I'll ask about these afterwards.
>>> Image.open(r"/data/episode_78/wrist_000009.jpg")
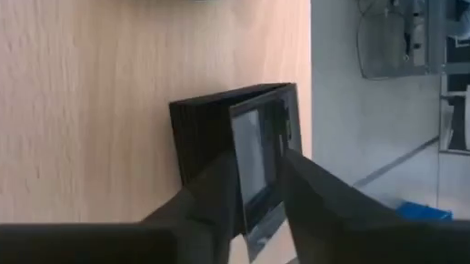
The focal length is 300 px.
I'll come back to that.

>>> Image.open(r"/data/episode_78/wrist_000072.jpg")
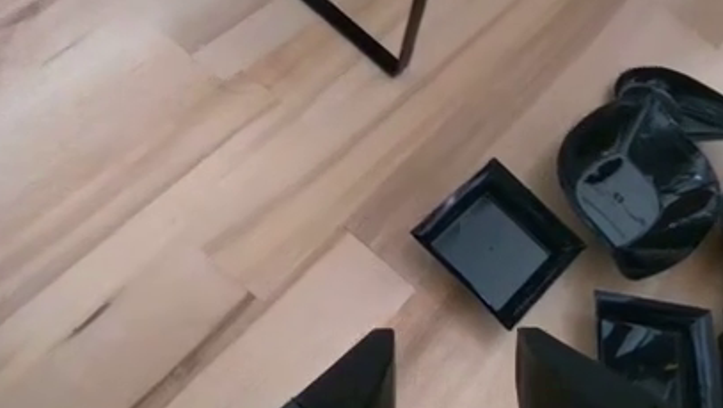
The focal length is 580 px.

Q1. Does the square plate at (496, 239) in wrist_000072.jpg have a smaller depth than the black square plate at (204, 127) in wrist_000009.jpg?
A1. No

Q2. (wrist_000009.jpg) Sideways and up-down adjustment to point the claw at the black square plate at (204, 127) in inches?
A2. Left: 0.9 inches, up: 0.2 inches

